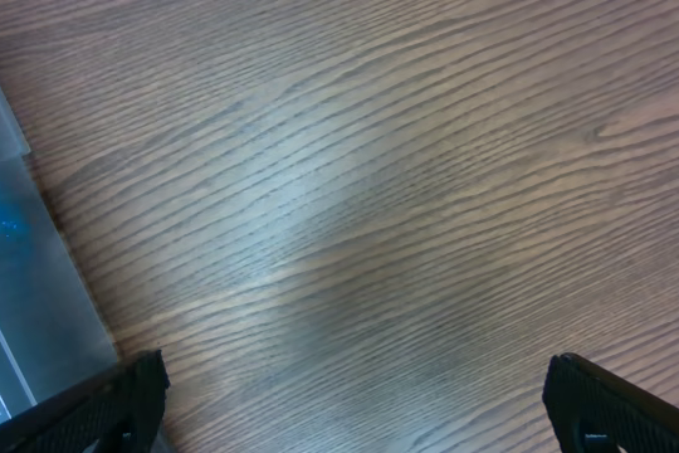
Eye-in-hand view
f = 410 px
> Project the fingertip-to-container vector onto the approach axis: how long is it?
0.127 m
